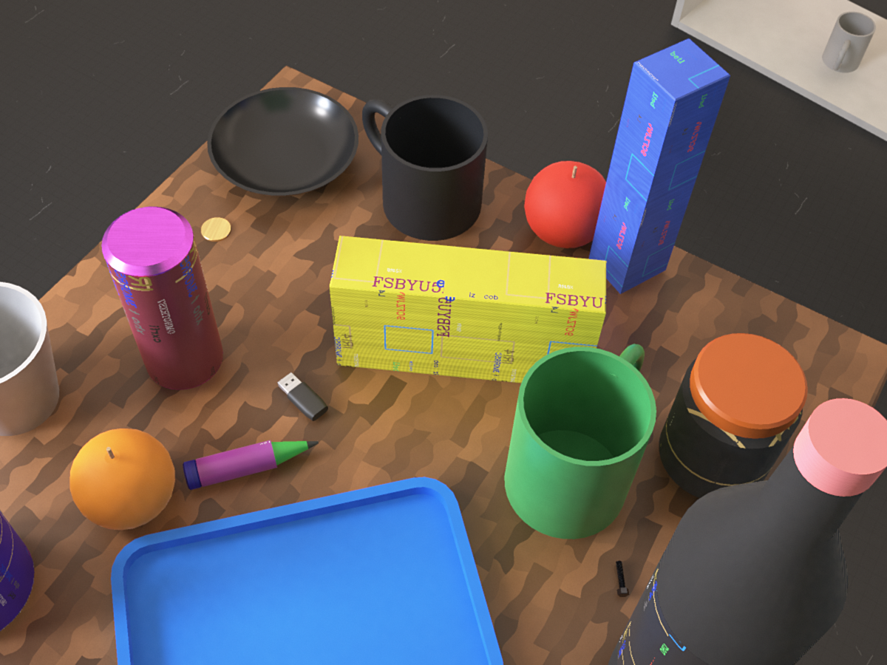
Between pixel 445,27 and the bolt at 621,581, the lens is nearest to the bolt at 621,581.
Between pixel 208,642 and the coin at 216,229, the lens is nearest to pixel 208,642.
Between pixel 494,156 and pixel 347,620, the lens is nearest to pixel 347,620.
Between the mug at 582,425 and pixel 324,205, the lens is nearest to the mug at 582,425.
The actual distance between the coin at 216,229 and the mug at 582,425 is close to 31 cm.
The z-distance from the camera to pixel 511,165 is 174 cm.
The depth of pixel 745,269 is 164 cm.
